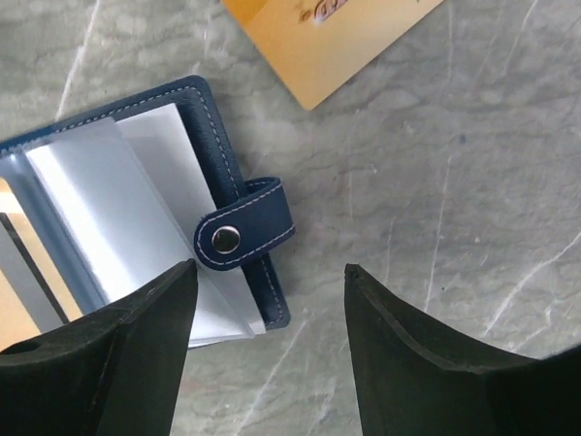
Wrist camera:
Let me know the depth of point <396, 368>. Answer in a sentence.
The range from the camera to point <396, 368> is 7.8 centimetres.
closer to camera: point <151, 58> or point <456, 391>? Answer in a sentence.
Looking at point <151, 58> and point <456, 391>, the camera sits closer to point <456, 391>.
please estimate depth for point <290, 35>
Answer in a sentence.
Judging by eye, point <290, 35> is 15.1 centimetres from the camera.
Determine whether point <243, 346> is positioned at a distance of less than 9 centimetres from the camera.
No.
